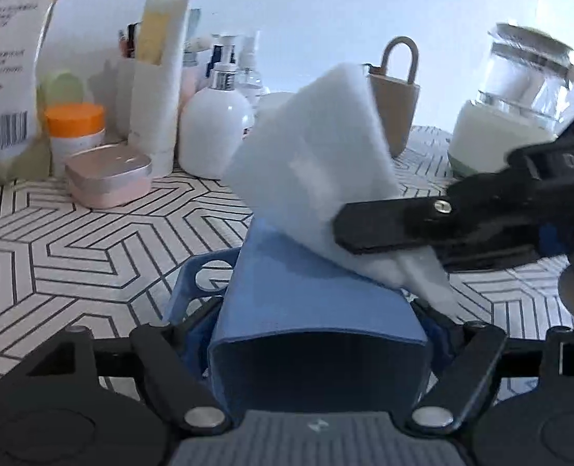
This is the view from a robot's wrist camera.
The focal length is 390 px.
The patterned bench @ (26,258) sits 221 mm from the camera.
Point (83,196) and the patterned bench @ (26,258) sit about 80 mm from each other.
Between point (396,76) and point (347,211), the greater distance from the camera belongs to point (396,76).
